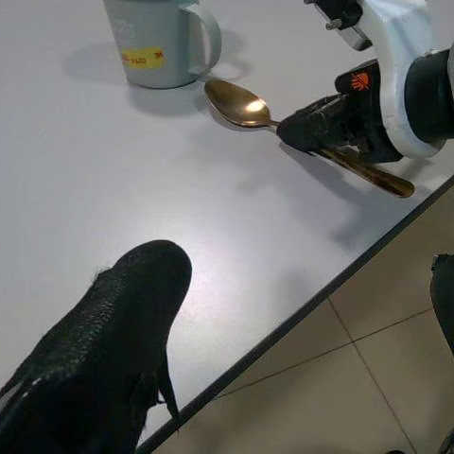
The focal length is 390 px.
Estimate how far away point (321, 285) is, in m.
0.215
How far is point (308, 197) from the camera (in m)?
0.255
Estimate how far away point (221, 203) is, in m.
0.250
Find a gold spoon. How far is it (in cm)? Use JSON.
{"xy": [238, 104], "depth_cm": 30.5}
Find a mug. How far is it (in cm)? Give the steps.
Location: (158, 49)
Opposite edges: (116, 44), (220, 44)
Span in pixels = 220 - 116 = 104 px
Physical span ≈ 8.3 cm
Depth = focal length × physical span / span in pixels = 390 × 8.3 / 104 = 31.1 cm
